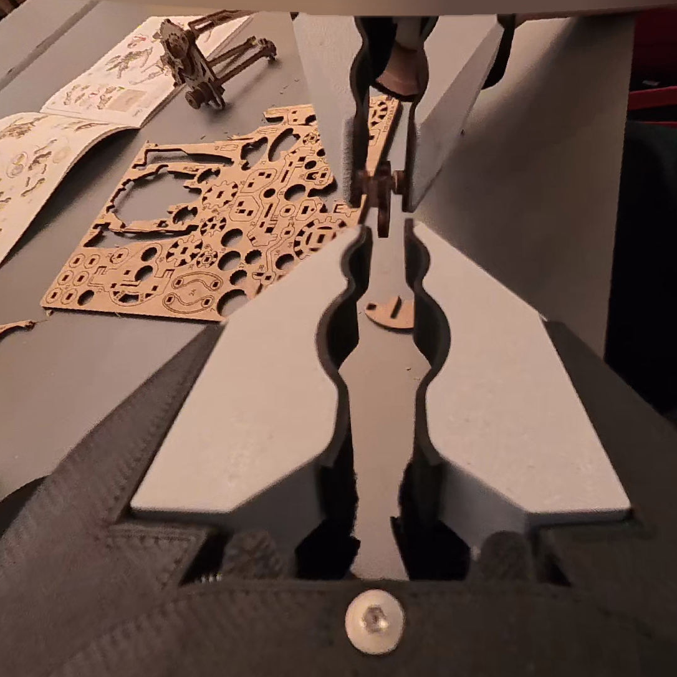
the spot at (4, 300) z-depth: 32.1cm
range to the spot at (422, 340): 11.0cm
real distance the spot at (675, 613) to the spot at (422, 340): 6.5cm
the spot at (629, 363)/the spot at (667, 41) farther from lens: the spot at (667, 41)
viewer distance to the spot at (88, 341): 27.7cm
